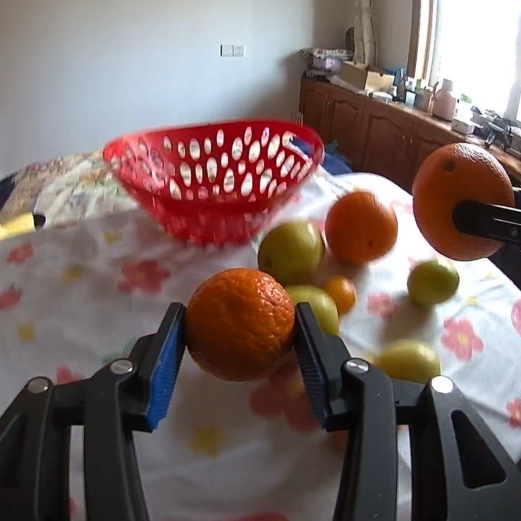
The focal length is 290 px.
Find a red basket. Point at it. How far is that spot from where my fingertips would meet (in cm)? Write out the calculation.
Where the fingertips would meet: at (240, 312), depth ≈ 13.1 cm
Red basket: at (214, 186), depth ≈ 41.9 cm
Forward = object depth - fingertip depth = 41.9 - 13.1 = 28.8 cm
Right of the fingertips ≈ -3.9 cm
Down from the fingertips ≈ -10.6 cm
Total distance = sqrt(forward^2 + right^2 + down^2) = sqrt(28.8^2 + (-3.9)^2 + (-10.6)^2) = 30.9 cm
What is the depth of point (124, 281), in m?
0.273
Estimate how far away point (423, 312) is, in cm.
24.5
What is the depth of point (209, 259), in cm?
30.4
